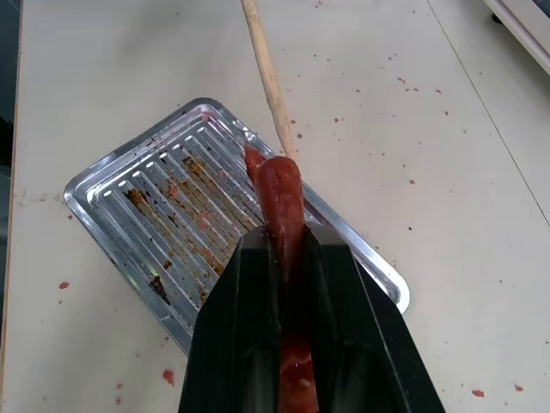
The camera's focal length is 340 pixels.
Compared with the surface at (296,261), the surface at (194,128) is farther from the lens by 7 inches.
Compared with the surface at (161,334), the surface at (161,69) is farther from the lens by 3 inches.
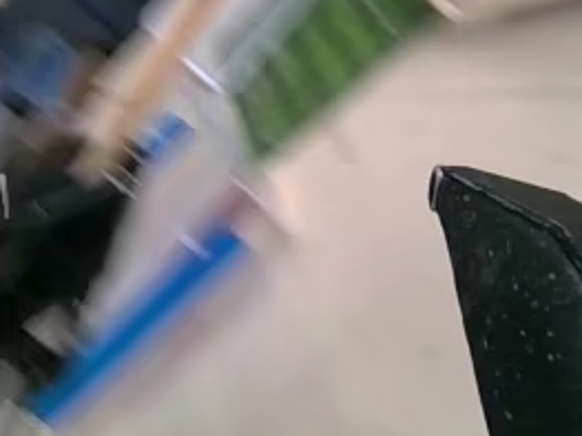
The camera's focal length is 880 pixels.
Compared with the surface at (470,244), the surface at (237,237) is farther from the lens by 17 inches.
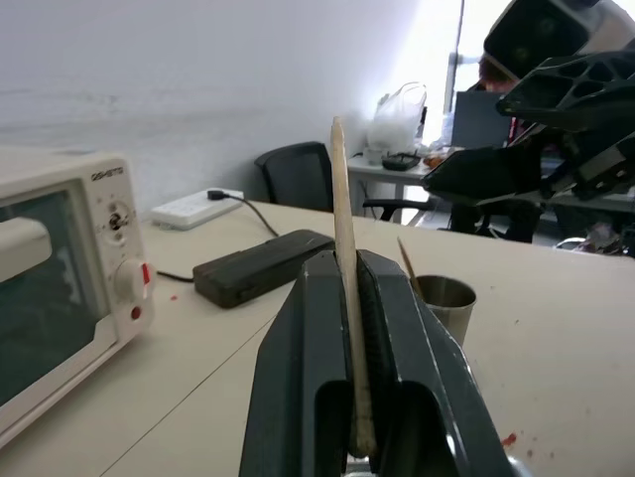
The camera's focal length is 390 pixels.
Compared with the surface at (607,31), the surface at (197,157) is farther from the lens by 28 inches.
